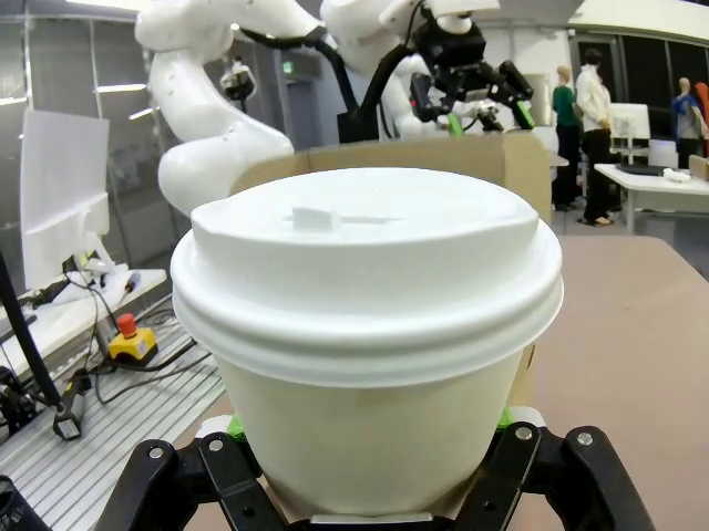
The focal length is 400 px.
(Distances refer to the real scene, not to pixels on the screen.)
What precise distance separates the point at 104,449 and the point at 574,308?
698 mm

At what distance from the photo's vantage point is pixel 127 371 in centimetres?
71.3

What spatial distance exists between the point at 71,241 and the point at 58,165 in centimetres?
18.6

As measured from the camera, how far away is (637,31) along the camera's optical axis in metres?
4.22

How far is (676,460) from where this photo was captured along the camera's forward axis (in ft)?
0.67

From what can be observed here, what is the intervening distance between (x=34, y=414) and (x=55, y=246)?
362mm

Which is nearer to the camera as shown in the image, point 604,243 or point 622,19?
point 604,243

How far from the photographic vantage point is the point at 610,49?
15.033 feet

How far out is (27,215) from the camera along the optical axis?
598mm

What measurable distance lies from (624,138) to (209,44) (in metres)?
4.89

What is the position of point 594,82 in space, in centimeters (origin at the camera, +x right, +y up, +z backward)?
(234.2, 187.7, -313.8)

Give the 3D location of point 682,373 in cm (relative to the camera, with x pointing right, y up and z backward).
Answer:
(31.6, -9.6, -28.7)

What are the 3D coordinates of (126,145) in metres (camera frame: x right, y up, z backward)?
(-1.967, 1.110, -2.973)

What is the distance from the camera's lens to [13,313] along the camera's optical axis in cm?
37.9

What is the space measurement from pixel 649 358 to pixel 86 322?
0.94 m

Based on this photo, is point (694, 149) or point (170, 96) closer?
point (170, 96)

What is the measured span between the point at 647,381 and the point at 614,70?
21.661ft

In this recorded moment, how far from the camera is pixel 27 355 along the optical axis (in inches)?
15.64

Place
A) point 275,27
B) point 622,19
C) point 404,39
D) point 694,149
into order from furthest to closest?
point 622,19 > point 694,149 > point 275,27 > point 404,39

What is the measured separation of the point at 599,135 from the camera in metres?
3.21

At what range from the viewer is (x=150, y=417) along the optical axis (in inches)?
22.49

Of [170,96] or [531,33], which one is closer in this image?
[170,96]

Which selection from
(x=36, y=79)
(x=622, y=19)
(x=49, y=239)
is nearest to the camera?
(x=49, y=239)
